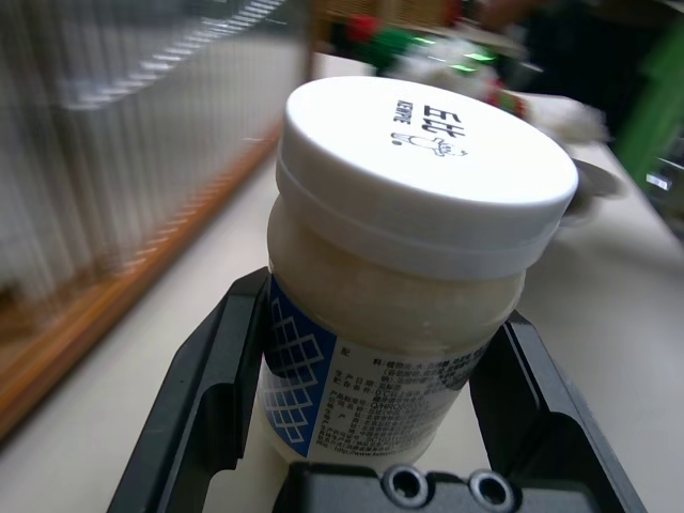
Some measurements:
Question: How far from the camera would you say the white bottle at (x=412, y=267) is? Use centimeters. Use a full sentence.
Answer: The white bottle at (x=412, y=267) appears at a camera distance of 6.3 centimeters.

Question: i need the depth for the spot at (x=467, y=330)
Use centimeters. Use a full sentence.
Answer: Relative to the camera, the spot at (x=467, y=330) sits at a depth of 7.1 centimeters.

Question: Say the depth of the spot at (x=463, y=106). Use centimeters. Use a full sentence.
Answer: The range from the camera to the spot at (x=463, y=106) is 8.8 centimeters.

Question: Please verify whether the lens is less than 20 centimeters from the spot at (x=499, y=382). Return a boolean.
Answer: True

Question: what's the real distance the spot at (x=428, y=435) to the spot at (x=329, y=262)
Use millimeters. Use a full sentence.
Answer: From the spot at (x=428, y=435) to the spot at (x=329, y=262) it is 56 millimeters.

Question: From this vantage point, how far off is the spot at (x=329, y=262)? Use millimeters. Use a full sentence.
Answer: Measured from the camera, the spot at (x=329, y=262) is 68 millimeters away.

